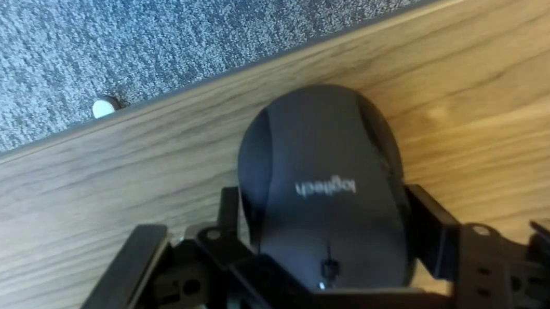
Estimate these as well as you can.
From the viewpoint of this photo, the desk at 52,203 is 19.8 centimetres away.
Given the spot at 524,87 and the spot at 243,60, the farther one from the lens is the spot at 243,60.
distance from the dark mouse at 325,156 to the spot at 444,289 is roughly 10.9 centimetres
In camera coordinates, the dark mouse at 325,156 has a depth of 13.8 centimetres.
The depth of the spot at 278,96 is 16.8 centimetres.
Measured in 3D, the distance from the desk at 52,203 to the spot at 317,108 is 15.1 centimetres.
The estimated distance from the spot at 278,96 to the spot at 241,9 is 77.1 centimetres.
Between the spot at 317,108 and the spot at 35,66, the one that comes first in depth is the spot at 317,108.
